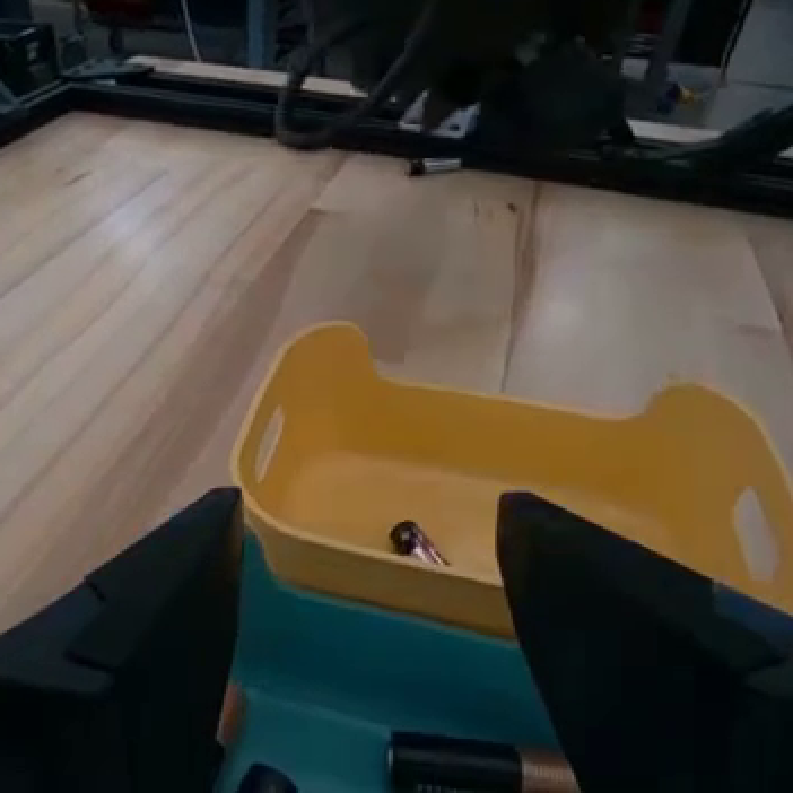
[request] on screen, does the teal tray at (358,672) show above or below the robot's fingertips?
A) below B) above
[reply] A
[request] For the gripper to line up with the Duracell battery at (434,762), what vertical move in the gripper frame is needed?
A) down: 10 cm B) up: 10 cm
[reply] A
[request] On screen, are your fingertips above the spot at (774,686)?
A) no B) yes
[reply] B
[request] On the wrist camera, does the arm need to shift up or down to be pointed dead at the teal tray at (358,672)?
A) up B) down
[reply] B
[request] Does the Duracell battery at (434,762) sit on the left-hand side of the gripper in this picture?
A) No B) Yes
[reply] A
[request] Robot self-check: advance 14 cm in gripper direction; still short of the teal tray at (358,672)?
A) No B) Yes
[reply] A
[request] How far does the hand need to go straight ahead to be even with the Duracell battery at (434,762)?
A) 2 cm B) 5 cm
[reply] B
